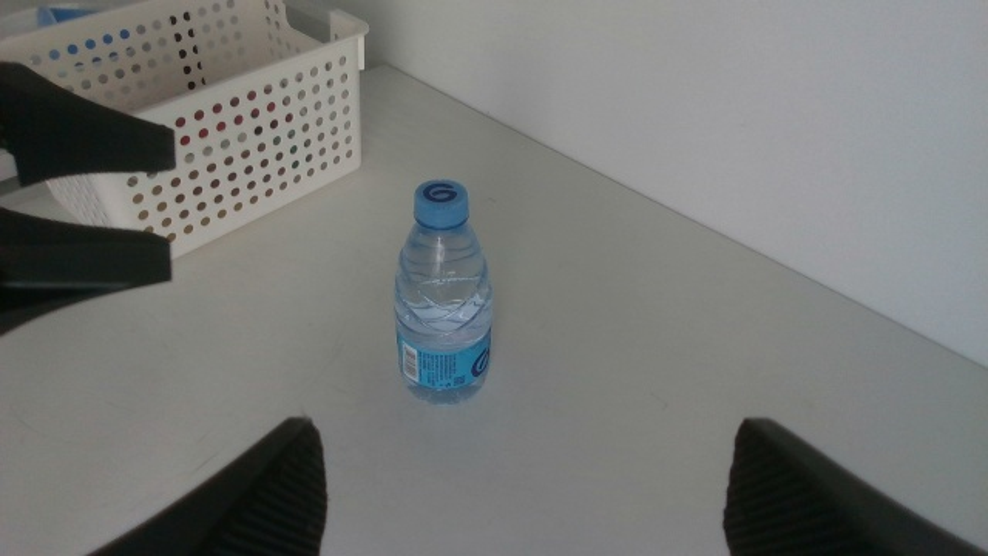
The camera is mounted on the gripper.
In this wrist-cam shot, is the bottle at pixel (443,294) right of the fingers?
no
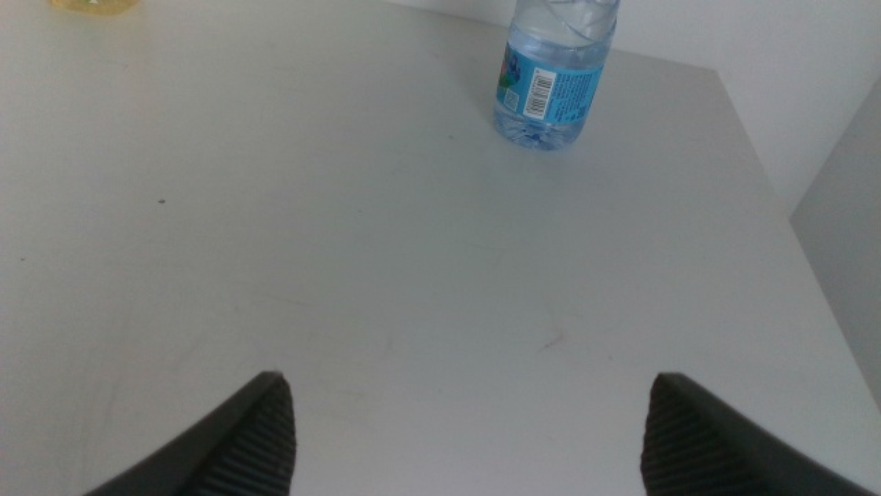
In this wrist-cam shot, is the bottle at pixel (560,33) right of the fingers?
yes
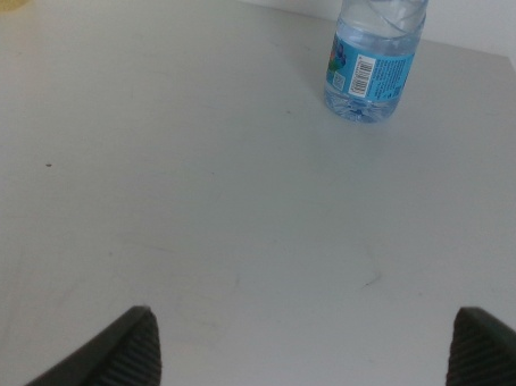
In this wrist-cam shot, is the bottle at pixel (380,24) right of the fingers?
yes
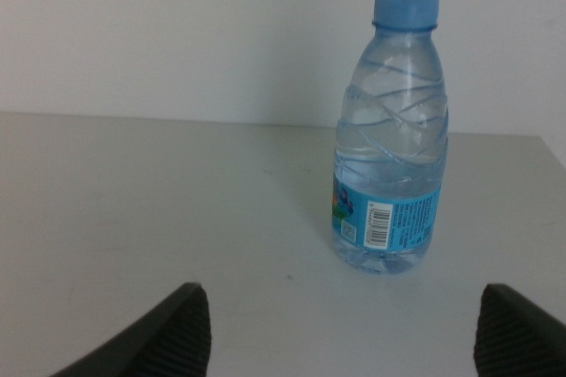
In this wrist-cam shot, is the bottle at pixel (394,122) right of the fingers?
yes
